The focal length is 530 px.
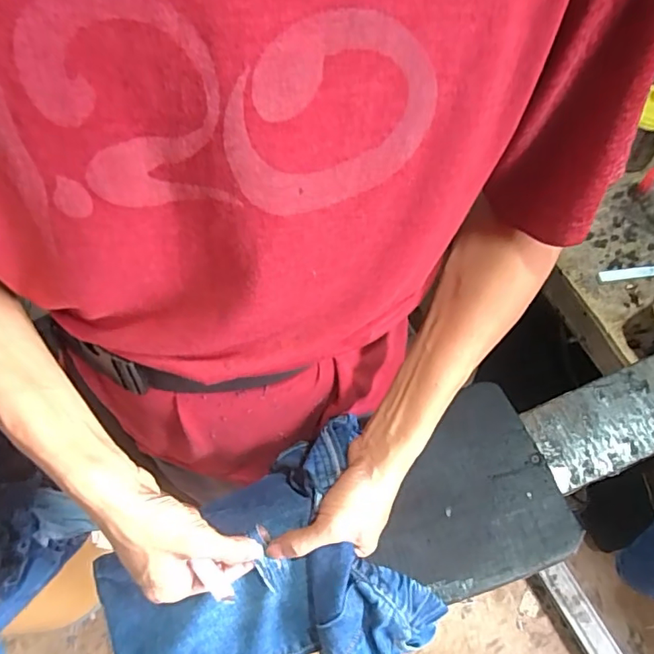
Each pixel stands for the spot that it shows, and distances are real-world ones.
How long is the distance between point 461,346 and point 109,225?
9.97 inches

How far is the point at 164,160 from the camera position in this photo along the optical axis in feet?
0.851

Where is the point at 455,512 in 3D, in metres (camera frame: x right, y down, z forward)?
(0.127, 0.181, 0.479)

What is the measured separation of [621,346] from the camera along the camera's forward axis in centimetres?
61.6

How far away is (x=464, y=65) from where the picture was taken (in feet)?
0.813

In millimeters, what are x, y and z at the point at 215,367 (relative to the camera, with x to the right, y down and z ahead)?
(-73, 31, 373)

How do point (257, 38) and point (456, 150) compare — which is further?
point (456, 150)

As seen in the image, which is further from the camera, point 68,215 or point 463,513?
point 463,513

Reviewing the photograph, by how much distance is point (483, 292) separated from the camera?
0.403 m

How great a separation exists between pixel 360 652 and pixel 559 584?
3.217 feet

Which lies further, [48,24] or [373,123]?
[373,123]

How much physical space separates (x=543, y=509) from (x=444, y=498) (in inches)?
3.84

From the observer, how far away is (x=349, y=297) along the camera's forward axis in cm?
35.5

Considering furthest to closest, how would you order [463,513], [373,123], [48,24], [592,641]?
[592,641] > [463,513] > [373,123] > [48,24]

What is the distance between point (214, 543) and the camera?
0.389 meters

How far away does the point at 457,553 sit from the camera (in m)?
0.459

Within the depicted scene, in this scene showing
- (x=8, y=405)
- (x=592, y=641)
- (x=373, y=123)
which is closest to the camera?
(x=373, y=123)

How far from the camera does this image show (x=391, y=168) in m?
0.278

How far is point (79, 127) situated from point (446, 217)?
186 millimetres

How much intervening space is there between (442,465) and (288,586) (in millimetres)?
190

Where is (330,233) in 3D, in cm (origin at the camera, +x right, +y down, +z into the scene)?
(0.5, -4.7, 30.0)

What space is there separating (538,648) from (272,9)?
4.556 feet

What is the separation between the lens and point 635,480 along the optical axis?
126.2 cm
